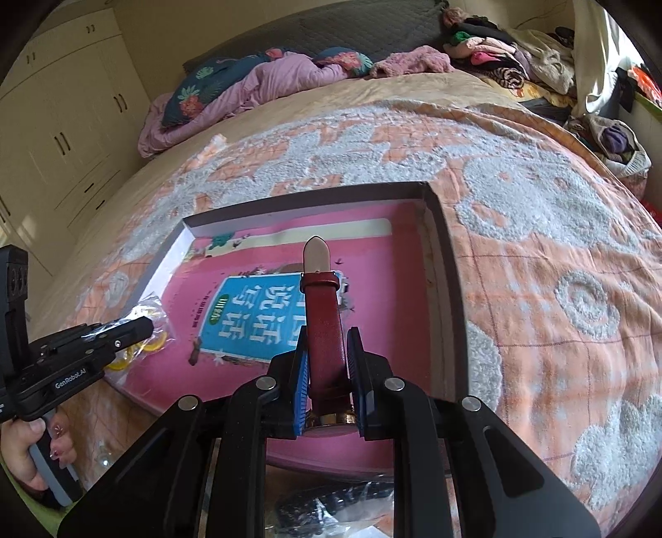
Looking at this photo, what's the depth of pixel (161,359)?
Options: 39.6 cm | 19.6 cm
19.6 cm
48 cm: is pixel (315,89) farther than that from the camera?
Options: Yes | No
Yes
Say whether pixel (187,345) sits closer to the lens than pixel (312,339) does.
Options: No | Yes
No
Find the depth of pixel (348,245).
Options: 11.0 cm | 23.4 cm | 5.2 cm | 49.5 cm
23.4 cm
